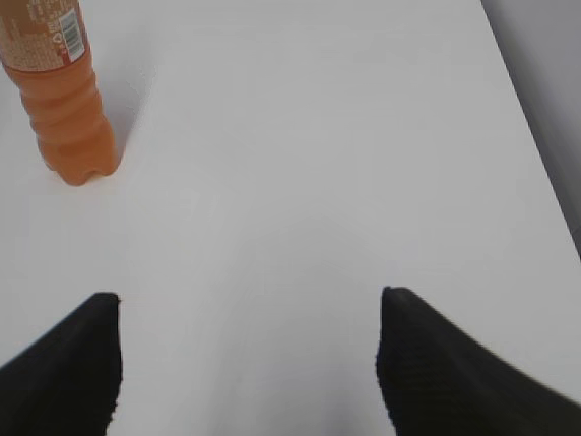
Q: Please state the horizontal and vertical adjustment that aligns the gripper's axis with the bottle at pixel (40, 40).
A: left: 128 millimetres and up: 49 millimetres
Q: How much does the wrist need to advance for the fingertips to be even with the bottle?
A: around 236 millimetres
